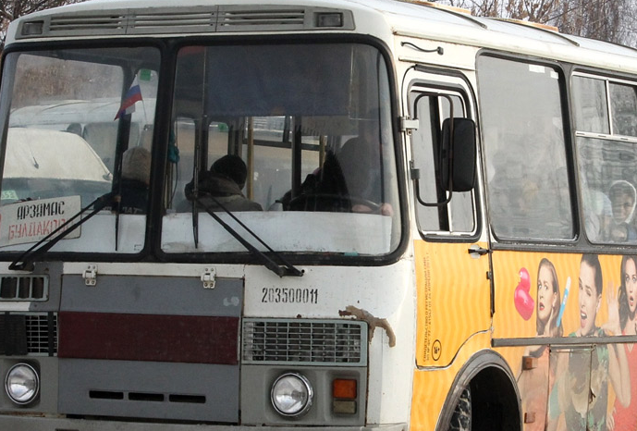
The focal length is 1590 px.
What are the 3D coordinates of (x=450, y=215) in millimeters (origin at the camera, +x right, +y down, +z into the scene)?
(650, 2, 7798)

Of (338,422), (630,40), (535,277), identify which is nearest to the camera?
(338,422)

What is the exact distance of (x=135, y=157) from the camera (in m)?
7.59

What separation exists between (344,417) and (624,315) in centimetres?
286

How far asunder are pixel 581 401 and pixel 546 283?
82 centimetres

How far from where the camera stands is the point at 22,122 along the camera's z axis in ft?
26.4

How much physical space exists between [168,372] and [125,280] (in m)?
0.48

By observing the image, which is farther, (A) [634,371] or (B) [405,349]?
(A) [634,371]

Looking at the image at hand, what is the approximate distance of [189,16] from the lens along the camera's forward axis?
766 centimetres

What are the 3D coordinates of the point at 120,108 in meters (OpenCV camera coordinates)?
(-0.95, -0.51, 7.70)

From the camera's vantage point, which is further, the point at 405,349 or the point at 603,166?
the point at 603,166

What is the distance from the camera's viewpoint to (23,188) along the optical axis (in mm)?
7895

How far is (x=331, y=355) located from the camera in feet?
23.6

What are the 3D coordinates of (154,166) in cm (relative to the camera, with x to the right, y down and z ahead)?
(-77, -23, 755)

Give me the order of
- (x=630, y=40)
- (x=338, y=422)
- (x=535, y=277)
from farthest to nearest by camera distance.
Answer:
1. (x=630, y=40)
2. (x=535, y=277)
3. (x=338, y=422)

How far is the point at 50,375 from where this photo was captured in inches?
299

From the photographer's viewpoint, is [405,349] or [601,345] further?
[601,345]

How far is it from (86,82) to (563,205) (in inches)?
111

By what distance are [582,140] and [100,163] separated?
3.03 metres

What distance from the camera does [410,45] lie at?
763 centimetres

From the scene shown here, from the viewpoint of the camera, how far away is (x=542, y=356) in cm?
860

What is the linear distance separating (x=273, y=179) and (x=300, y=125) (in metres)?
0.28

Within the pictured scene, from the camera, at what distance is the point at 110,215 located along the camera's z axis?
25.0 feet
